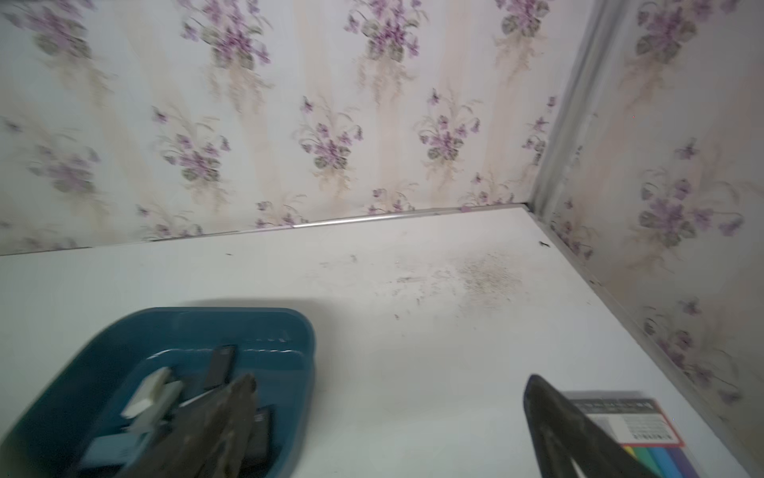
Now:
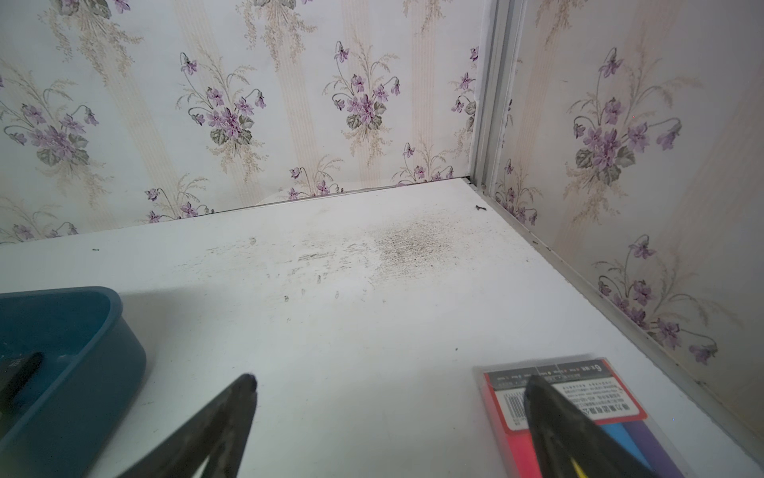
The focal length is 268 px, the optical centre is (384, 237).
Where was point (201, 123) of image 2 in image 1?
[308, 151]
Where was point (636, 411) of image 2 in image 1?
[677, 441]
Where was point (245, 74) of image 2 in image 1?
[350, 113]
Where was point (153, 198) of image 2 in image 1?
[262, 209]
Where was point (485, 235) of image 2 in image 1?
[550, 274]
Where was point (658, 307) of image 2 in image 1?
[697, 355]
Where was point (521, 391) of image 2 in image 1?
[591, 416]
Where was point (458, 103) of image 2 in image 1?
[529, 141]
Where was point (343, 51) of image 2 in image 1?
[435, 97]
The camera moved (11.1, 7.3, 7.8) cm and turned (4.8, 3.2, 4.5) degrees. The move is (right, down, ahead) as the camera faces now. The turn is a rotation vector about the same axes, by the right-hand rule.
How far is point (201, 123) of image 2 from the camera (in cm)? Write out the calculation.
Same point in image 1: (308, 151)
Lens distortion: small
Without the rotation = (308, 151) rotated by (-4.8, -3.2, -4.5) degrees = (288, 181)
Shift in x = 288 - 201 = 87 px
Pixels from centre = 288 - 384 = -96 px
Depth = (focal length · move right - pixels from centre · move ahead) / shift = (268 · 11.1 - (-96) · 7.8) / 87 = (2974.8 - (-748.8)) / 87 = 3723.6 / 87 = 42.8 cm
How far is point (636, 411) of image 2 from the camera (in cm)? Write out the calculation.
Same point in image 1: (677, 441)
Lens distortion: small, but non-square pixels can throw off triangulation
Depth ≈ 17.8 cm
